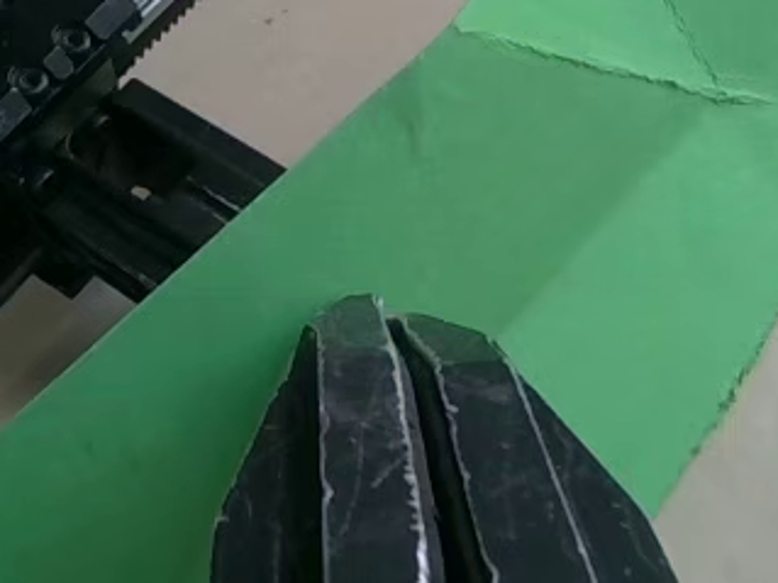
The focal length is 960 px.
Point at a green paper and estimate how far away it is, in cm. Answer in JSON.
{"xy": [606, 176], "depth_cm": 13.8}
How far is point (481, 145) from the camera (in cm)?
13.0
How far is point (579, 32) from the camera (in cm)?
14.2
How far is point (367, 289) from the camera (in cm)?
11.6
